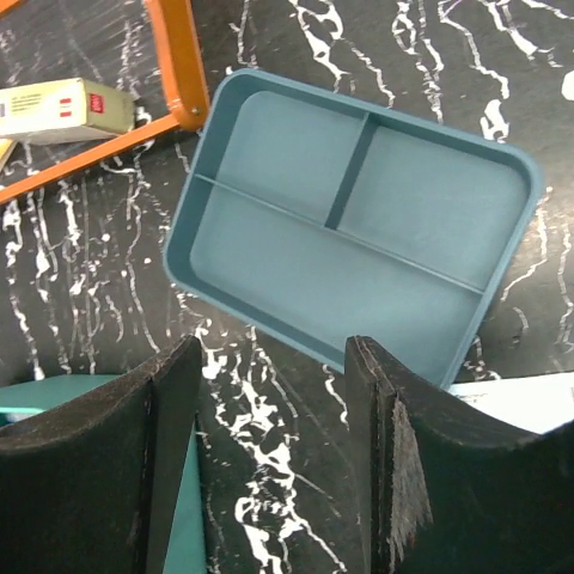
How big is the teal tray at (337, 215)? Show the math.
Real span ≈ 21.5 cm
Opposite edges: (185, 183), (499, 281)
Span in pixels = √((499 − 185)² + (281 − 183)²) = 329 px
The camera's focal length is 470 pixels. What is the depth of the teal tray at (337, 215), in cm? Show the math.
Distance = focal length × real span / span in pixels = 470 × 21.5 / 329 = 30.7 cm
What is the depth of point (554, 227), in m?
0.267
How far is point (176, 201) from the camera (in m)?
0.368
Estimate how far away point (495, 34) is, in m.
0.275
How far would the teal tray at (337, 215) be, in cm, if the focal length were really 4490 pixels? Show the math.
Distance = focal length × real span / span in pixels = 4490 × 21.5 / 329 = 293.4 cm
